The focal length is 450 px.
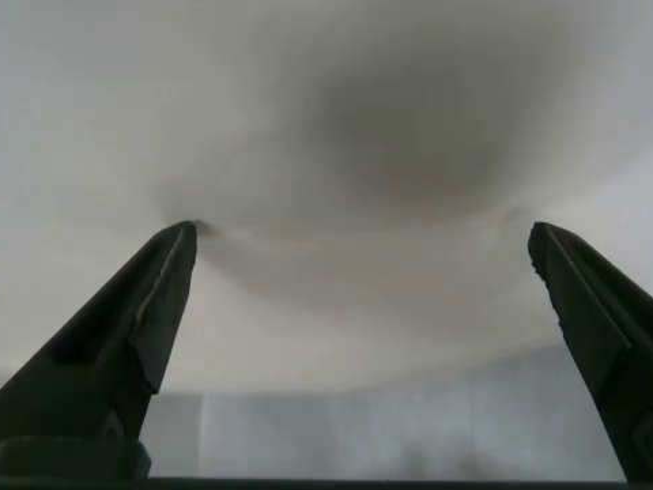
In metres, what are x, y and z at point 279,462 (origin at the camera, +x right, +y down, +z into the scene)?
(-0.080, 0.375, 0.767)

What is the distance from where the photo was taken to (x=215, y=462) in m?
0.836

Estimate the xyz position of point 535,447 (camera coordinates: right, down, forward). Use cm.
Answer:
(26.2, 25.4, 55.0)

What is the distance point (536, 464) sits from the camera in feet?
1.792

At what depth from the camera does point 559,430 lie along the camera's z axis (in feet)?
1.764

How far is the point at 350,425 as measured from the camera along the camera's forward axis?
0.697m

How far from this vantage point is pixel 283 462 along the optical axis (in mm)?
761

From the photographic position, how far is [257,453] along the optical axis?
2.609 ft

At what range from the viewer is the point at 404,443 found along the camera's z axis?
0.644 m

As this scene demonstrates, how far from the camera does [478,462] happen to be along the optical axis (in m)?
0.582

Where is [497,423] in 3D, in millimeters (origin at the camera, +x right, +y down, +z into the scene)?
(225, 235, 578)

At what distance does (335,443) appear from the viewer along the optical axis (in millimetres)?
708
